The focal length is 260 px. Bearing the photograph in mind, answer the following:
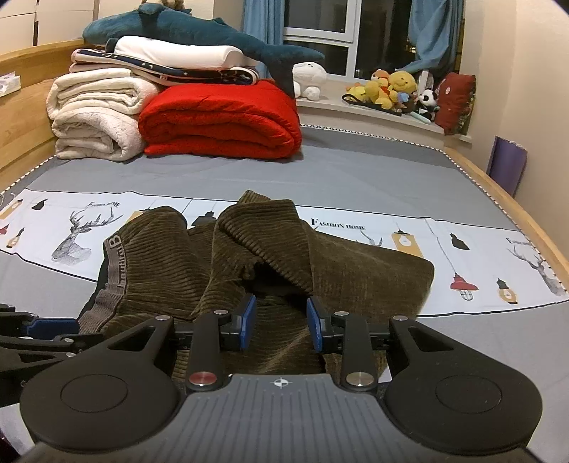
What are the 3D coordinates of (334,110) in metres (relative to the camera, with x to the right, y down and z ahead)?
(0.269, -0.661, 1.244)

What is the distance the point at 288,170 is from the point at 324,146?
0.33 metres

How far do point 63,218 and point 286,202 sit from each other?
2.004ft

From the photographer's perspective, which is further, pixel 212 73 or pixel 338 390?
pixel 212 73

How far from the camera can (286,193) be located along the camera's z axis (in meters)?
0.70

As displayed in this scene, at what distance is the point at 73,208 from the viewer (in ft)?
1.93

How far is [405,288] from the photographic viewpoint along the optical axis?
37.3 centimetres

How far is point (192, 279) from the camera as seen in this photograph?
393 mm

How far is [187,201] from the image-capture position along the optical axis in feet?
2.12

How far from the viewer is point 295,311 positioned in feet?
1.24

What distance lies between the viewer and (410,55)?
155.7 centimetres

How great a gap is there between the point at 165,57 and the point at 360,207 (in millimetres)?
883

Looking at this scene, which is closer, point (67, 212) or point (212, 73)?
point (67, 212)

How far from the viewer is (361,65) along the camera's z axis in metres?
1.75

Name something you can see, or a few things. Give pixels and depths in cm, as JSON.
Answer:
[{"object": "blue toy shark", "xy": [198, 32], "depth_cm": 78.8}, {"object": "red blanket", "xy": [221, 120], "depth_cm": 78.3}, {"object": "white blanket", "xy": [92, 113], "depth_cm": 75.0}]

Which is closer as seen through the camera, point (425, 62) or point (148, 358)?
point (148, 358)

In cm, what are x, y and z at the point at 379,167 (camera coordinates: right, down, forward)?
(36.5, -26.9, 92.9)

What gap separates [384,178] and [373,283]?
0.58 m
